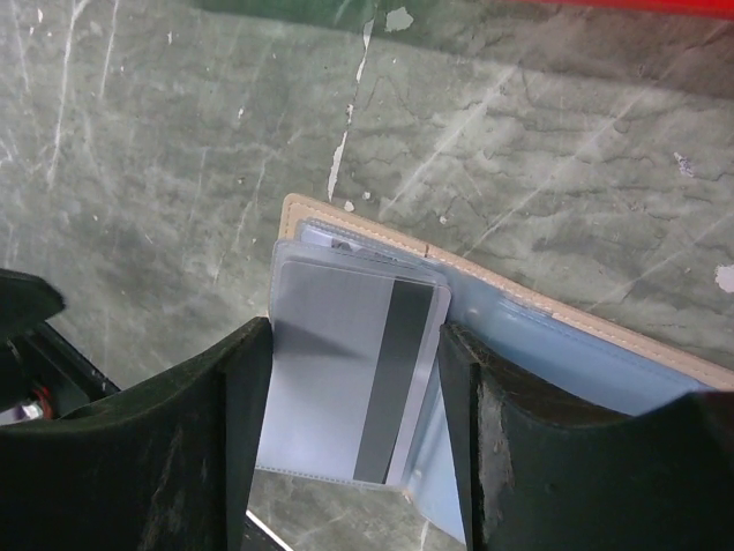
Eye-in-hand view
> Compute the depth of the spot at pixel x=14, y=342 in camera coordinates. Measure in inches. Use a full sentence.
Measured from the camera, the spot at pixel x=14, y=342 is 13 in away.
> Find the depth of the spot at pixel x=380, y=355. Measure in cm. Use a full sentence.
Relative to the camera, the spot at pixel x=380, y=355 sits at a depth of 15 cm.
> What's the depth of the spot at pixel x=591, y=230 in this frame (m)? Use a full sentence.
The z-distance from the camera to the spot at pixel x=591, y=230 is 0.12 m.
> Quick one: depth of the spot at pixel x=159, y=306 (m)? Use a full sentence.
In camera coordinates, the spot at pixel x=159, y=306 has a depth of 0.25 m.
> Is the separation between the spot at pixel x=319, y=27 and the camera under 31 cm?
Yes
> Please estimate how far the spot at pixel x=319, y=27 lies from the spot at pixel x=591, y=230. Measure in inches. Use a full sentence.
A string stretched from the spot at pixel x=319, y=27 to the spot at pixel x=591, y=230 would measure 4 in.
